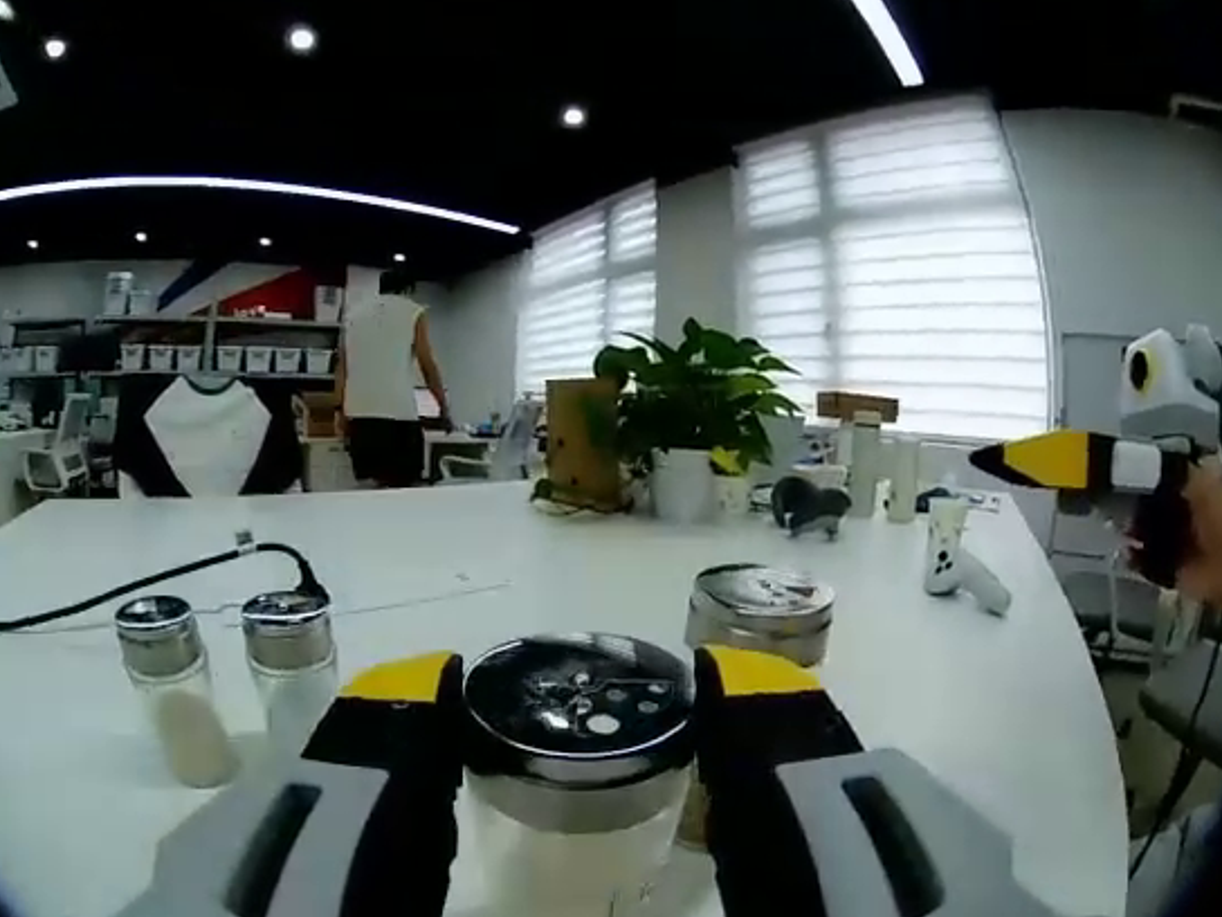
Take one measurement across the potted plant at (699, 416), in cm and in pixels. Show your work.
Physical size: about 29.9 cm
Edge pixels: (619, 440), (779, 393)
Size in pixels = sqrt((779 - 619)^2 + (440 - 393)^2) = 167 px
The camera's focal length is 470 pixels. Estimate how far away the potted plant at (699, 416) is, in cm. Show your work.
Distance from the camera = focal length * physical size / size in pixels = 470 * 29.9 / 167 = 84.1 cm
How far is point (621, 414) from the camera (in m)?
0.851
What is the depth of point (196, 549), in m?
0.434
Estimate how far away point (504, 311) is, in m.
4.552
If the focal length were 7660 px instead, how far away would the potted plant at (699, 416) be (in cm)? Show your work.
Distance from the camera = focal length * physical size / size in pixels = 7660 * 29.9 / 167 = 1371.5 cm
